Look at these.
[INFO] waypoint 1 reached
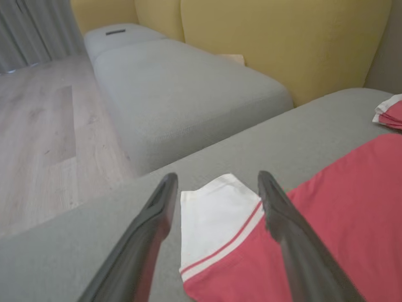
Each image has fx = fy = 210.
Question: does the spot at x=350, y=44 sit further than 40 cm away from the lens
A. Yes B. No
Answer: A.

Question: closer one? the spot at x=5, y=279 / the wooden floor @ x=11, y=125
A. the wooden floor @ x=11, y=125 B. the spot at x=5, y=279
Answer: B.

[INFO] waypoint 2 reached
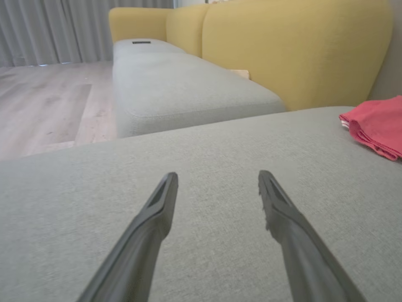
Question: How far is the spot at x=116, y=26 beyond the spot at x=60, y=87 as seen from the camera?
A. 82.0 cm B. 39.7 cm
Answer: B.

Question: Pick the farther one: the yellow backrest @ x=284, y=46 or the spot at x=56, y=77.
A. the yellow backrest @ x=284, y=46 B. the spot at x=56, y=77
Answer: B.

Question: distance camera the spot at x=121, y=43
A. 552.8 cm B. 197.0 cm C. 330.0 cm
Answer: B.

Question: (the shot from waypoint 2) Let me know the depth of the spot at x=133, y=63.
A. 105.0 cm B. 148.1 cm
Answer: A.

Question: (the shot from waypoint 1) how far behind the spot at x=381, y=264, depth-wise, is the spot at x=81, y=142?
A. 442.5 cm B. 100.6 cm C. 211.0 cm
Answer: B.

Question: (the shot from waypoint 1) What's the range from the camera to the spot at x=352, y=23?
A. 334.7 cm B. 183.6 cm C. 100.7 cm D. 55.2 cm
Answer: D.

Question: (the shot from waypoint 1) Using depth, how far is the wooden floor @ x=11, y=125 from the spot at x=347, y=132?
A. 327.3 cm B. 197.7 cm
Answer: B.

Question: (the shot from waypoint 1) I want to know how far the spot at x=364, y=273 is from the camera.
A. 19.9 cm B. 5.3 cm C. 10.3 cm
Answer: A.

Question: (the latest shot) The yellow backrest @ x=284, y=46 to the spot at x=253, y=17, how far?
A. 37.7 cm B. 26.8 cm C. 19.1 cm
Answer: B.

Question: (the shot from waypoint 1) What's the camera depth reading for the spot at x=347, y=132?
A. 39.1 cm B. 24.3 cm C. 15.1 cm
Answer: A.

